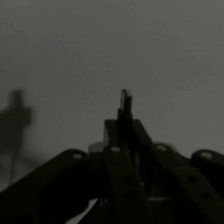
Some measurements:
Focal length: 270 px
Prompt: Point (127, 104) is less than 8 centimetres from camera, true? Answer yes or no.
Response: No.

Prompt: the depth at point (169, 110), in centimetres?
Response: About 29.0 centimetres from the camera.

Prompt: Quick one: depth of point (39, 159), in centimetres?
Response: It's about 31.2 centimetres away.

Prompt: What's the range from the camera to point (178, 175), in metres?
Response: Somewhere near 0.104 metres.

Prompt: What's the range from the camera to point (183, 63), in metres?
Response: I'd estimate 0.269 metres.

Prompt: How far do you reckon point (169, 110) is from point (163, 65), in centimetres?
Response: I get 4.9 centimetres.

